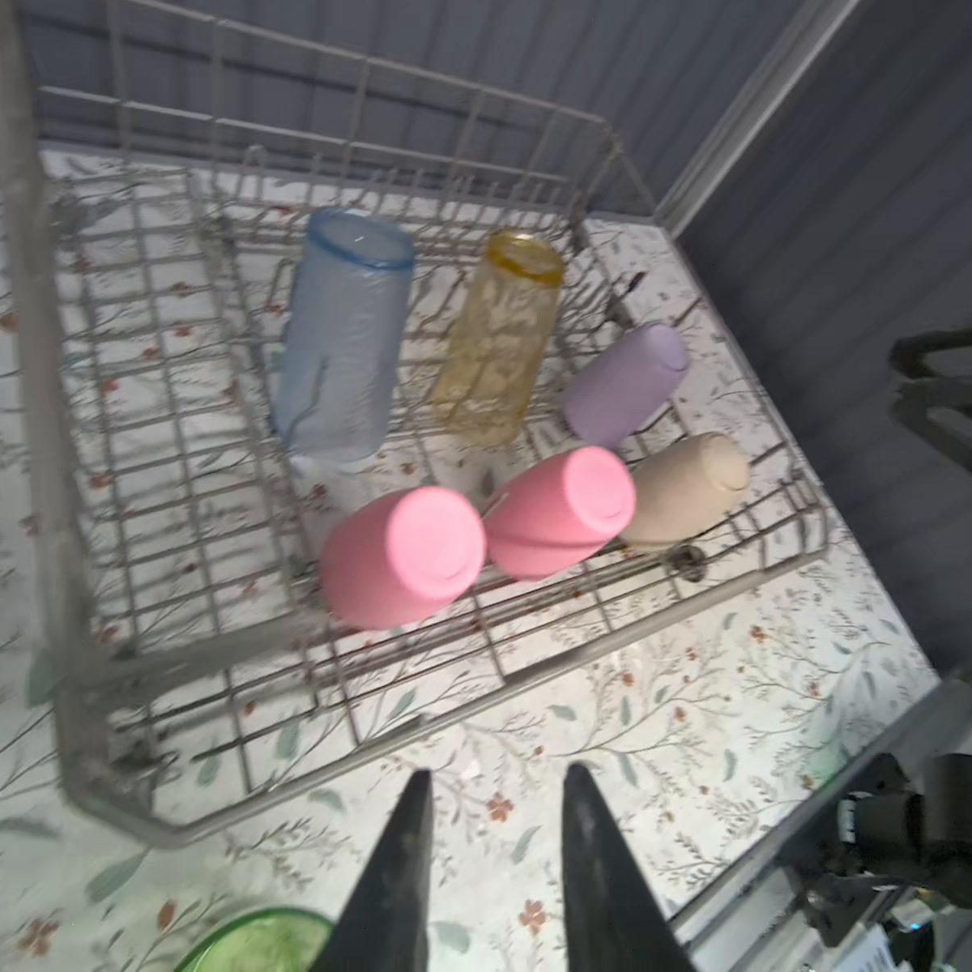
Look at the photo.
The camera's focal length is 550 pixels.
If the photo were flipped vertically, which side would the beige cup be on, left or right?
right
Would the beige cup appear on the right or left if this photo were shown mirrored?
left
